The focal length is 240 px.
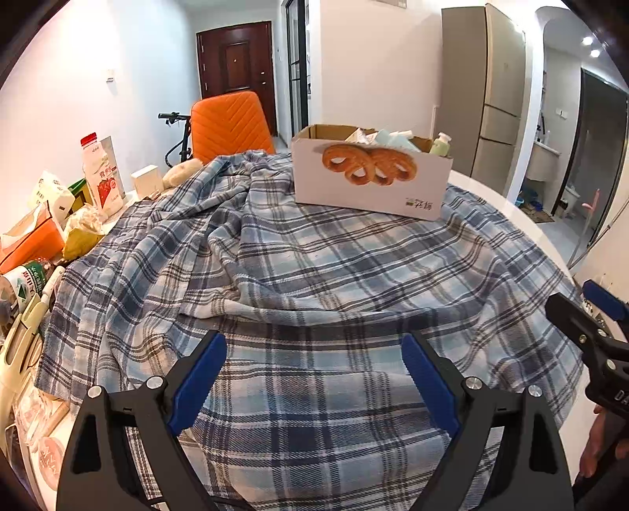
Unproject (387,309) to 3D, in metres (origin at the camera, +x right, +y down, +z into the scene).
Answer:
(0.063, 0.038, 0.198)

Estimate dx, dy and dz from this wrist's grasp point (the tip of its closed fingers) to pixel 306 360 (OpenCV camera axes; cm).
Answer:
(-0.5, 3.4, 3.6)

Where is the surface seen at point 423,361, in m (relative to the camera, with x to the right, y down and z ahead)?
(0.044, 0.038, 0.084)

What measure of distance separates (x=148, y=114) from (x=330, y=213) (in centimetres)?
180.2

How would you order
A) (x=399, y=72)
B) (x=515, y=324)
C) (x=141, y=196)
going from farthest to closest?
(x=399, y=72) > (x=141, y=196) > (x=515, y=324)

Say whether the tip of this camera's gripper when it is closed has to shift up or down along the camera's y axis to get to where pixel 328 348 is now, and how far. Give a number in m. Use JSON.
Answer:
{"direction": "down", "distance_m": 0.028}

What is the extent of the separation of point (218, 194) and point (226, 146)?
86.2 centimetres

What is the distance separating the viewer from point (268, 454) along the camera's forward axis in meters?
0.101

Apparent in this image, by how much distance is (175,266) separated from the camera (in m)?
0.227

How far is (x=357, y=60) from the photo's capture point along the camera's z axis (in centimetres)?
112.0

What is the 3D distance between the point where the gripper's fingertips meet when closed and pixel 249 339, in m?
0.072

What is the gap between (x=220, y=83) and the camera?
2.817 m

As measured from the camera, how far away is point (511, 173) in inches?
55.09

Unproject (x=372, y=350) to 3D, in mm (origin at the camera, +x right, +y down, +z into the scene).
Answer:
(44, 64, 170)

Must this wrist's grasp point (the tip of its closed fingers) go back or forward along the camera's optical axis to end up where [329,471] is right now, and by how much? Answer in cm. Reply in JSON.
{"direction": "back", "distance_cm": 3.5}

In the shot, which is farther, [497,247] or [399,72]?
[399,72]

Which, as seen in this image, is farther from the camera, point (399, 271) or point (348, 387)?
point (399, 271)

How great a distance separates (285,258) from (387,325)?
120mm

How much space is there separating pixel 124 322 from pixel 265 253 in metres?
0.162

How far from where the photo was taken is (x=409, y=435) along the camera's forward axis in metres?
0.112

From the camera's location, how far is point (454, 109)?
124.9 centimetres

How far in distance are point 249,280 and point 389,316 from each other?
0.375 feet

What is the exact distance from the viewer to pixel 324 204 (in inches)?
13.06

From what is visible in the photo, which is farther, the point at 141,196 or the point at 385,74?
the point at 385,74

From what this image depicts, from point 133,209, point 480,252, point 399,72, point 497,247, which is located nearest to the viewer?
point 480,252

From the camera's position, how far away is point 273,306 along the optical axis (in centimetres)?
18.4

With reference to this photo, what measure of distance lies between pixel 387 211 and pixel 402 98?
1624 millimetres
